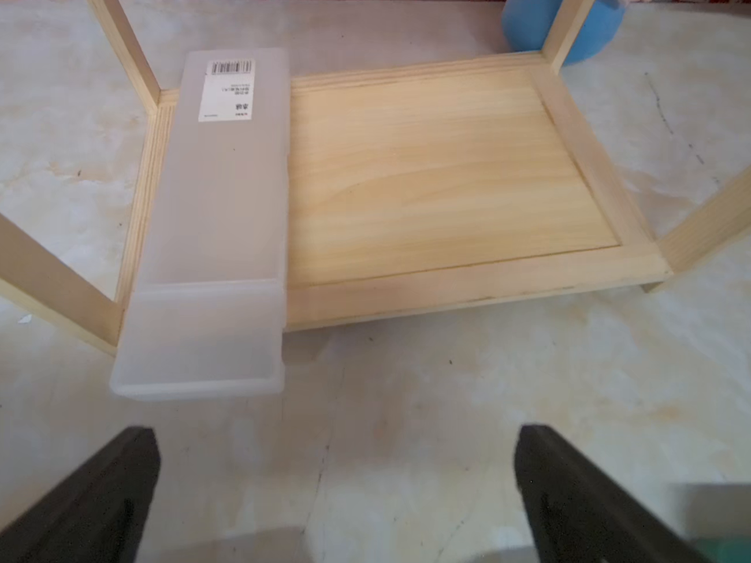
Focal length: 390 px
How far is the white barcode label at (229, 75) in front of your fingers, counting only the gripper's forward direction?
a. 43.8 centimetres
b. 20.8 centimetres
b.

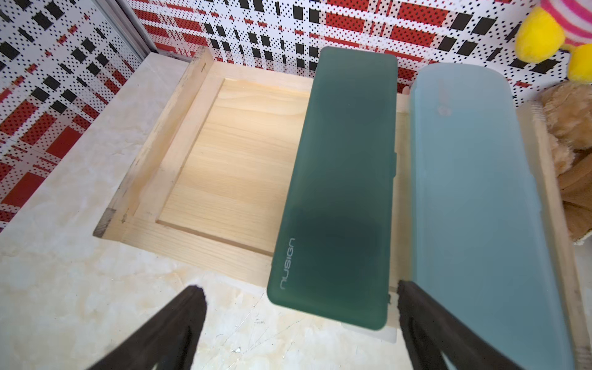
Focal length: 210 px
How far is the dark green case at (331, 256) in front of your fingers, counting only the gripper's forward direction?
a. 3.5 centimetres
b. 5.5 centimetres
a.

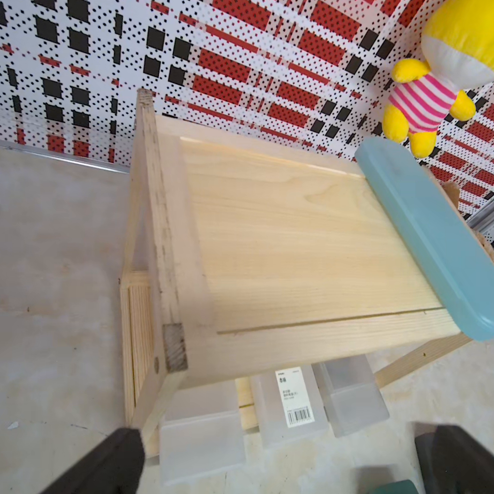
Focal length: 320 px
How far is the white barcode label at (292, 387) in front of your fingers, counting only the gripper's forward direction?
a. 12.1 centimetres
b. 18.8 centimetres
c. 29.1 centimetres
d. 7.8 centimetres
b.

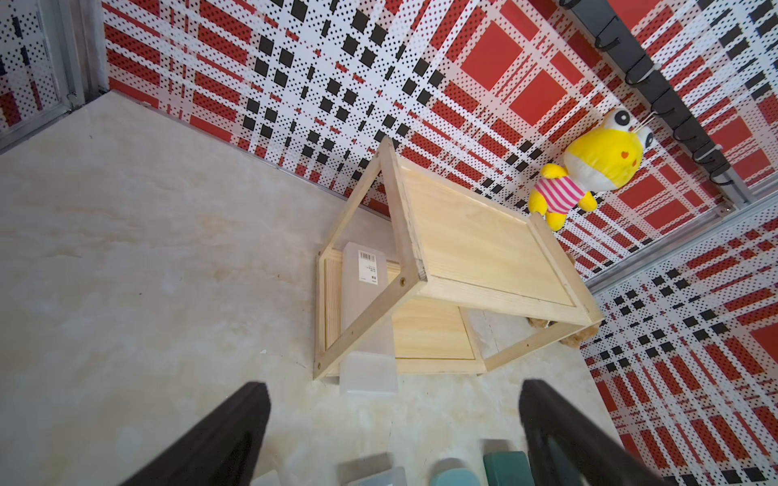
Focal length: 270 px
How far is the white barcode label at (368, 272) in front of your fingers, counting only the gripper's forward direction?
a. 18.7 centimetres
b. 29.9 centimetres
b.

